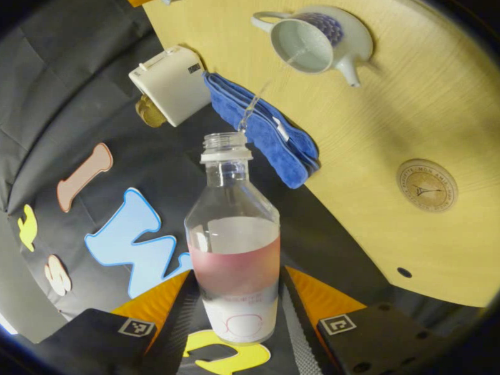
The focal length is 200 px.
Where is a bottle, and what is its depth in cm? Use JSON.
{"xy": [234, 217], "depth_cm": 10.0}
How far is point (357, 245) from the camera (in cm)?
47.5
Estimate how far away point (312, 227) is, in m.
0.49
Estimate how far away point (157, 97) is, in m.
0.41
